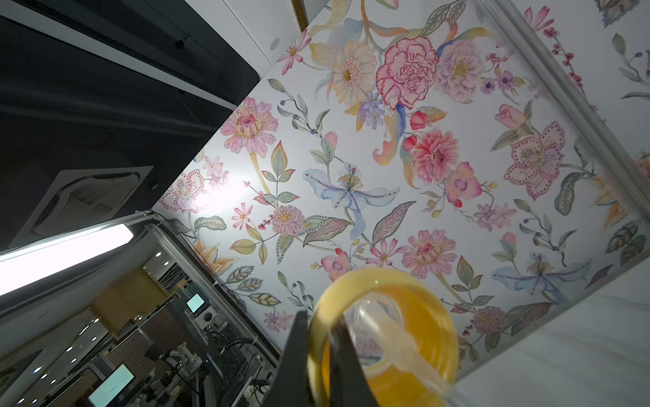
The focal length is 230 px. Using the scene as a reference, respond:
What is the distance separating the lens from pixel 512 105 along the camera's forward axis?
0.564 meters

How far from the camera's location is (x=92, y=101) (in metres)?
1.872

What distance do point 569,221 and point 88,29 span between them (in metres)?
2.236

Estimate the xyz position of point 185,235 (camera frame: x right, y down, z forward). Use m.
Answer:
(-0.419, 0.117, 0.721)

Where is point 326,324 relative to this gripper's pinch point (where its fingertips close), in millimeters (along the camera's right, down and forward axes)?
(3, -7, -13)

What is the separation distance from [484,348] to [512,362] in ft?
0.367

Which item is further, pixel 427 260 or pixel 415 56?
pixel 427 260

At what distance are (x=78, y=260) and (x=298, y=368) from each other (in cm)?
65.7

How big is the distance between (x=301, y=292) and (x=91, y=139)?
269.9 centimetres

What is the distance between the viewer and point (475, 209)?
617 mm

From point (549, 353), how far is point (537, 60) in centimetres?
62.5

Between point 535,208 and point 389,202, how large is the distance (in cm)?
37.3

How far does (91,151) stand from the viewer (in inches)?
87.35

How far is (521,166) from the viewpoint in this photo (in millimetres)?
584

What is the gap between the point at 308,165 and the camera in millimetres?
648

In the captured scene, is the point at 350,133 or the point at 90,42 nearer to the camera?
the point at 350,133

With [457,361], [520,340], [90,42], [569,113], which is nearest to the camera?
[457,361]

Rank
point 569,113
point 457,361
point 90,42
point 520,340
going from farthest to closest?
point 90,42, point 520,340, point 569,113, point 457,361

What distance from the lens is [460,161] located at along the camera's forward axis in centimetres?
60.1

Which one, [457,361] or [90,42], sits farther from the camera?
[90,42]

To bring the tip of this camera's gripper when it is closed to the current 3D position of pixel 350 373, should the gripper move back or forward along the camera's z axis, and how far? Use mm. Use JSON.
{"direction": "back", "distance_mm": 33}

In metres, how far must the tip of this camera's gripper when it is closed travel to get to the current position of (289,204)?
0.586

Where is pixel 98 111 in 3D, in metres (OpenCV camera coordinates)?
(-1.895, -0.669, 1.957)

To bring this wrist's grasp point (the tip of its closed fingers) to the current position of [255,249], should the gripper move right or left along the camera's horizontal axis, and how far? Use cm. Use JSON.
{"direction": "left", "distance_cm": 19.5}

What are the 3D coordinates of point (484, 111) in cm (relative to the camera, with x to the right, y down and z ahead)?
(42.2, -19.7, 57.4)

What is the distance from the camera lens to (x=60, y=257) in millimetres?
456

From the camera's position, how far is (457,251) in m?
0.642
